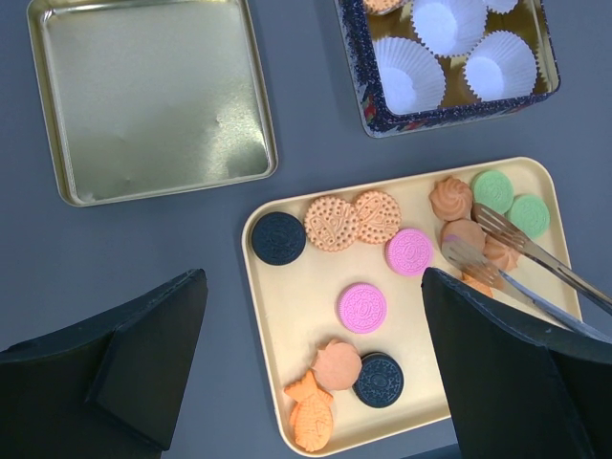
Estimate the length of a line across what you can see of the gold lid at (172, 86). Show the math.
Actual size: about 18.1 cm
Edges: (42, 106), (262, 73)
Apparent size = sqrt((262 - 42)^2 + (106 - 73)^2) = 222 px
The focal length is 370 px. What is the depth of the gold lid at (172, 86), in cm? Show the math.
Depth = focal length * actual size / apparent size = 370 * 18.1 / 222 = 30.2 cm
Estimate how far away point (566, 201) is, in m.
0.381
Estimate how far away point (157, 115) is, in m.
0.316
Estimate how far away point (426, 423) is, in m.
0.333
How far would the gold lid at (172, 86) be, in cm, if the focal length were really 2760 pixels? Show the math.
Depth = focal length * actual size / apparent size = 2760 * 18.1 / 222 = 225.0 cm
